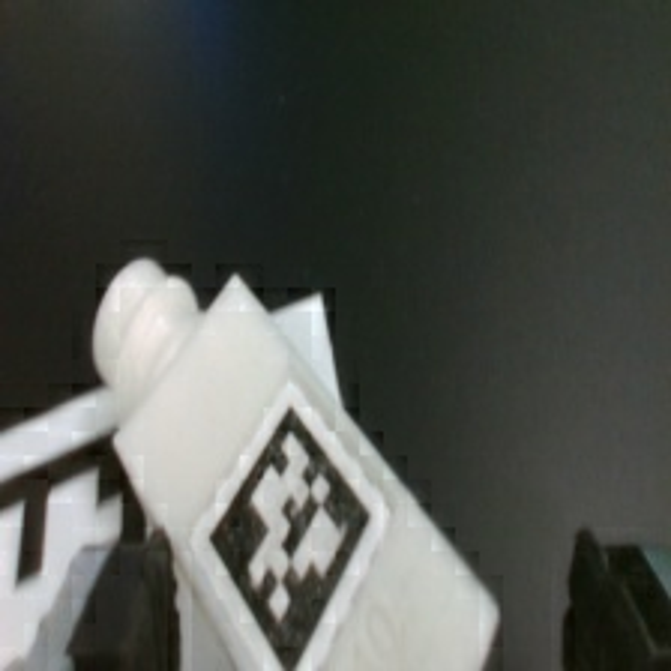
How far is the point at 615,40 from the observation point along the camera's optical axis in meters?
0.18

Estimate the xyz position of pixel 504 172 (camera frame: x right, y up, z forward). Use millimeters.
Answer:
(53, 29, 153)

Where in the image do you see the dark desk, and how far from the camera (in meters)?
(450, 181), 0.153 meters

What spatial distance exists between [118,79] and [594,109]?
17.3 cm

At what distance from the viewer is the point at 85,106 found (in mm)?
176

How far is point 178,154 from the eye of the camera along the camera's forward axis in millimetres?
163

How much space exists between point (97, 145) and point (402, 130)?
0.11 metres

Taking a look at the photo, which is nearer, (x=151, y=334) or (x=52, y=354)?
(x=151, y=334)

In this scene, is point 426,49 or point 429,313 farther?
point 426,49

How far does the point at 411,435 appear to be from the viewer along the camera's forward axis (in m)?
0.12

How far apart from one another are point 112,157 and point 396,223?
0.10m

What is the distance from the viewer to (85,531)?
11.3 cm

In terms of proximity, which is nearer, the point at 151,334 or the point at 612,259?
the point at 151,334

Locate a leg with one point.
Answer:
[277,480]

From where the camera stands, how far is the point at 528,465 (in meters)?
0.12

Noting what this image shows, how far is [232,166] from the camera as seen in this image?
160 mm

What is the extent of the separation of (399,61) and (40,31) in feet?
0.49

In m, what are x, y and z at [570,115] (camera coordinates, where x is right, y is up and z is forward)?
(0.078, 0.041, 0.162)

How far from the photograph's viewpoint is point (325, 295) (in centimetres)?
13.7
